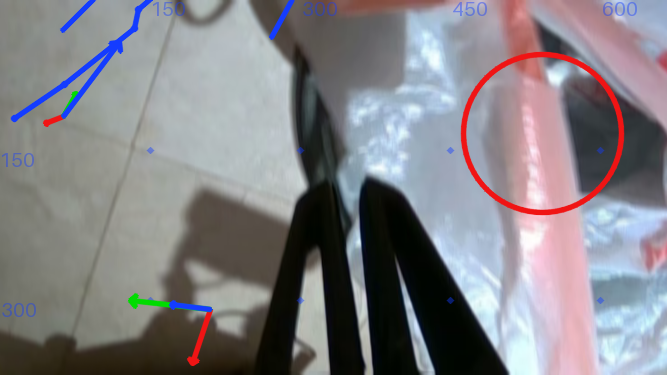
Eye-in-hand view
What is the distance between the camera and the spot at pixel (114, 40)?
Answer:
0.500 metres from the camera.
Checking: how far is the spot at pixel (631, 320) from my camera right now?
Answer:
Depth: 0.292 metres.
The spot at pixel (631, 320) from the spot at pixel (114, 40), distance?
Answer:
About 0.438 metres, straight-line.
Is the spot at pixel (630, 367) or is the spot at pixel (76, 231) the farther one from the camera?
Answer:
I think the spot at pixel (76, 231).
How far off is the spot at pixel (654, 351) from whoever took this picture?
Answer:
Its depth is about 0.294 metres.
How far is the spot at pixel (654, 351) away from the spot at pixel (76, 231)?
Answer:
That's roughly 0.509 metres.
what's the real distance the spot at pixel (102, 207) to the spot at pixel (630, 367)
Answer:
Close to 0.477 metres.
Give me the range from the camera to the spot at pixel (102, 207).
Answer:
The depth is 0.575 metres.
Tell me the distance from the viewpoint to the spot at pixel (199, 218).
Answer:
It's 0.590 metres away.
